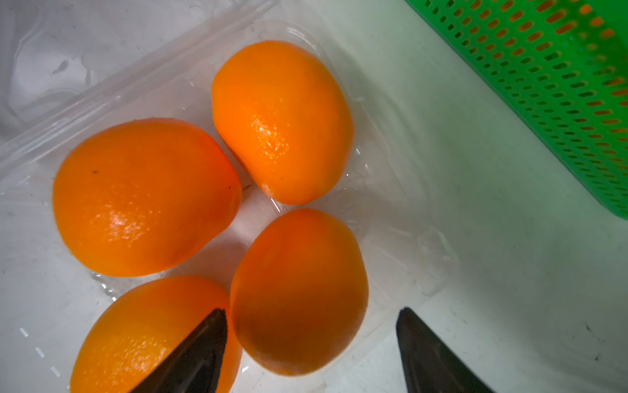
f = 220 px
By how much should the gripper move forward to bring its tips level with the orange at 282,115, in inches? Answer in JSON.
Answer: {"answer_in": 1.2}
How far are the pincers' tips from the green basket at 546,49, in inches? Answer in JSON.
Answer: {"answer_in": 7.1}
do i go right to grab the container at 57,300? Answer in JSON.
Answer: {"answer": false}
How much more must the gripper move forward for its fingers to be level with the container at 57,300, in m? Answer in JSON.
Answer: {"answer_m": 0.035}
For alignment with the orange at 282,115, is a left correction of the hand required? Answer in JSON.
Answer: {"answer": true}
